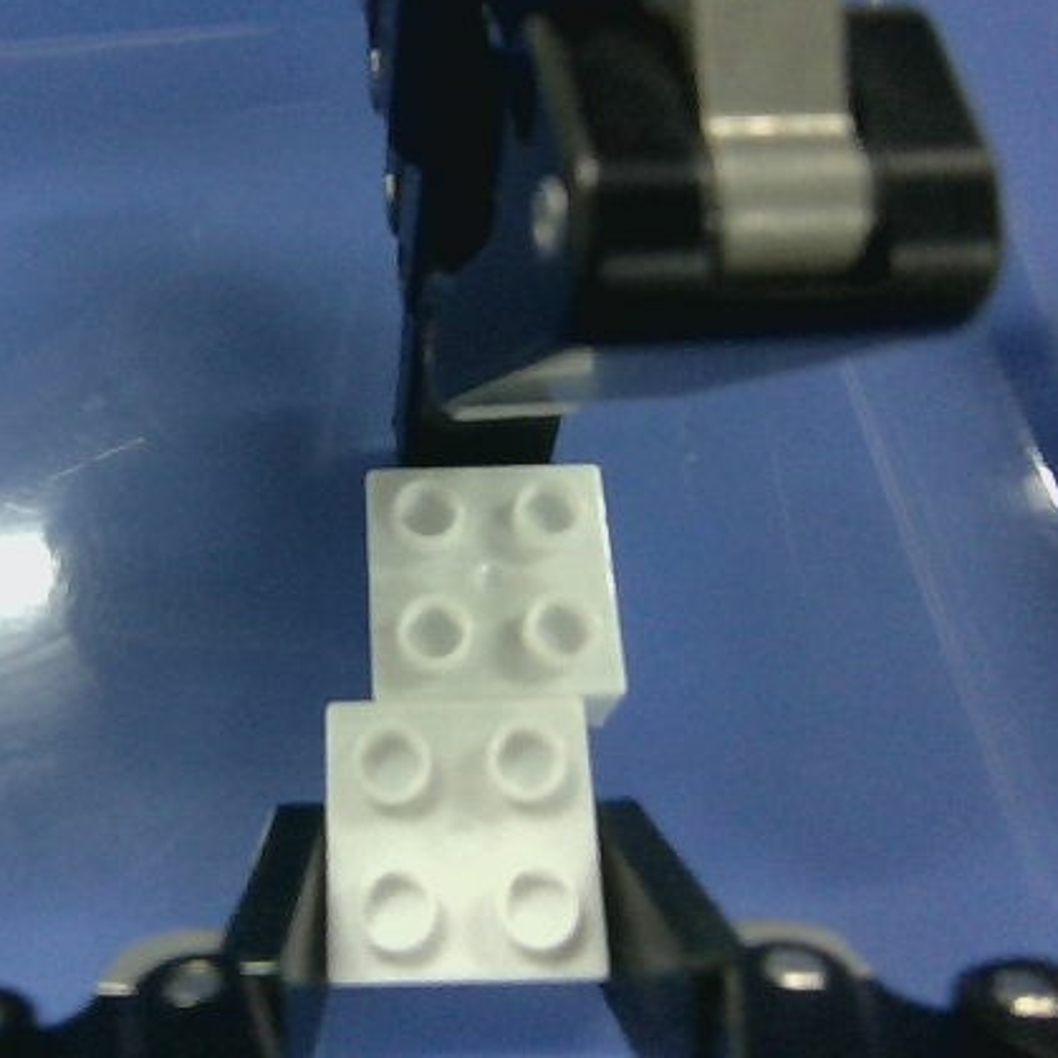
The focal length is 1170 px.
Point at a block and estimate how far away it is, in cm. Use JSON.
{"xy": [465, 879], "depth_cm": 13.4}
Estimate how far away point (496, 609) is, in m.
0.148
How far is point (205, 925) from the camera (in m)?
0.153
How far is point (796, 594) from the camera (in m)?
0.170
